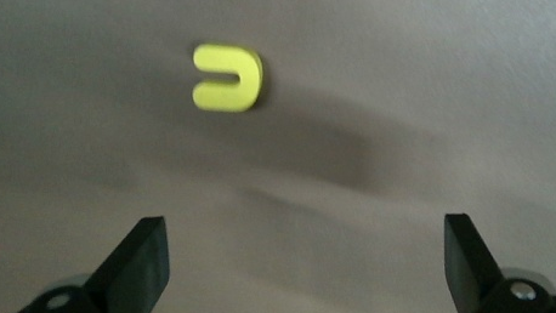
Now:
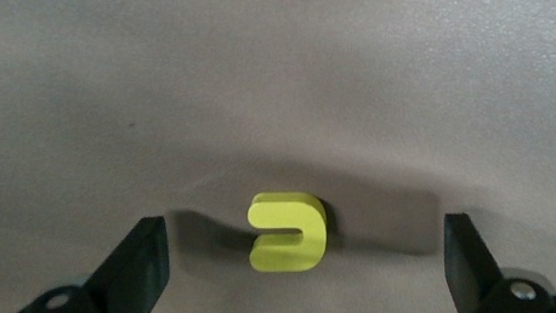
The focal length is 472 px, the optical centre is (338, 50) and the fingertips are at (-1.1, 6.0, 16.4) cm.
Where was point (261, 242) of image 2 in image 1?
[203, 84]
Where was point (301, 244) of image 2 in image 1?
[238, 88]
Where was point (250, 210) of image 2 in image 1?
[196, 53]
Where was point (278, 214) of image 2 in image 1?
[220, 58]
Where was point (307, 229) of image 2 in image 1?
[244, 74]
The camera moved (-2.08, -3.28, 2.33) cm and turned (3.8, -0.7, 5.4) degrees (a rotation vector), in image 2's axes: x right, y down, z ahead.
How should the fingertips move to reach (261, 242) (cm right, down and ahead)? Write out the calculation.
Same point in image 1: (203, 84)
Lens distortion: small
Corrected for the turn = (203, 84) rotated by (-3.8, 0.7, -5.4) degrees = (213, 128)
Disparity in y = 128 - 242 = -114 px
Pixels from centre = 128 - 50 = 78 px
Depth = (focal length * move down - pixels from centre * move ahead) / disparity = (472 * (-3.28) - 78 * 2.33) / (-114) = (-1548.16 - 181.74) / (-114) = -1729.9 / (-114) = 15.2 cm
Right of the camera = (x - centre x) * depth / focal length = (261 - 338) * 15.2 / 472 = -2.5 cm
Down from the camera = (y - centre y) * depth / focal length = (242 - 50) * 15.2 / 472 = 6.2 cm
Offset = (right, down, depth) - fingertips = (-2.5, 6.2, 15.2) - (-1.1, 6.0, 16.4) = (-1.4, 0.2, -1.2) cm
If I closed now, would that point be between the fingertips? yes
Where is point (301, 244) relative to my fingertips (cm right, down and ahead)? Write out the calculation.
Same point in image 1: (238, 88)
Lens distortion: small
Corrected for the turn = (238, 88) rotated by (-3.8, 0.7, -5.4) degrees = (249, 129)
Disparity in y = 129 - 244 = -115 px
Pixels from centre = 129 - 50 = 79 px
Depth = (focal length * move down - pixels from centre * move ahead) / disparity = (472 * (-3.28) - 79 * 2.33) / (-115) = (-1548.16 - 184.07) / (-115) = -1732.23 / (-115) = 15.1 cm
Right of the camera = (x - centre x) * depth / focal length = (301 - 338) * 15.1 / 472 = -1.2 cm
Down from the camera = (y - centre y) * depth / focal length = (244 - 50) * 15.1 / 472 = 6.2 cm
Offset = (right, down, depth) - fingertips = (-1.2, 6.2, 15.1) - (-1.1, 6.0, 16.4) = (-0.1, 0.2, -1.3) cm
If I closed now, would that point be between the fingertips? yes
